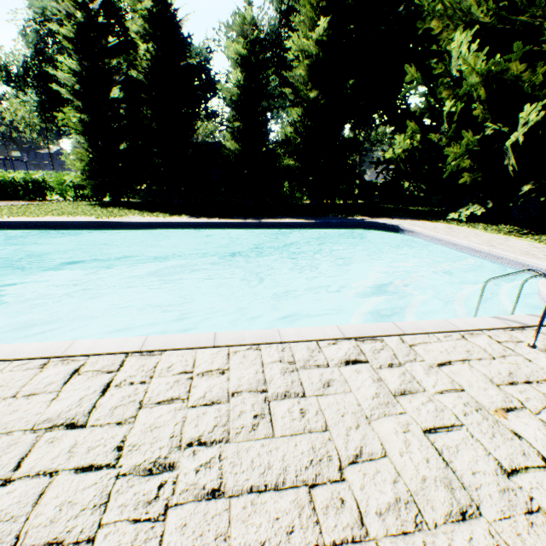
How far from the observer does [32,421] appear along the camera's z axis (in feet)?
7.46

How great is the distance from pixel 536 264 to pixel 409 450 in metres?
7.96

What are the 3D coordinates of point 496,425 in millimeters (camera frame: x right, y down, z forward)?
(1926, 1310, 2348)

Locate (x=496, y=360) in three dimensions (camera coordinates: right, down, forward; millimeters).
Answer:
(2634, 1029, 3211)

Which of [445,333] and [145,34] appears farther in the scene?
[145,34]

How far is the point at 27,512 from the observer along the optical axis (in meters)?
1.67

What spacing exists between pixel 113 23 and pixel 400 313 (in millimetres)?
40532

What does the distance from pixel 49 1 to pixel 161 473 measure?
3817cm

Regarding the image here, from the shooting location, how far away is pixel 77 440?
2123 mm

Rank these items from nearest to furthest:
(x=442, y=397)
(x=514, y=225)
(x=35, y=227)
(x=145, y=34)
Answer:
(x=442, y=397), (x=35, y=227), (x=514, y=225), (x=145, y=34)

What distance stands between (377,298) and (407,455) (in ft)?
24.9

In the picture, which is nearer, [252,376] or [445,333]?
[252,376]

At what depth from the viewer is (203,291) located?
1110cm

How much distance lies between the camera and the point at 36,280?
12.3m

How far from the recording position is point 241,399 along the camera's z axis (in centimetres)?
255

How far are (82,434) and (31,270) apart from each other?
44.8ft

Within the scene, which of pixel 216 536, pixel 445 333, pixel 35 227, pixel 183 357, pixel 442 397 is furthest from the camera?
pixel 35 227

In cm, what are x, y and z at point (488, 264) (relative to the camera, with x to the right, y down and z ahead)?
(679, -26, 861)

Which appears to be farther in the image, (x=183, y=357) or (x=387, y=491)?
(x=183, y=357)

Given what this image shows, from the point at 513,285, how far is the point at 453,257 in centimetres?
322

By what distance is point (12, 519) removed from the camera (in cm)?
163

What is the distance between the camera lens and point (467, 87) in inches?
428

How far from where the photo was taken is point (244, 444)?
2129 mm
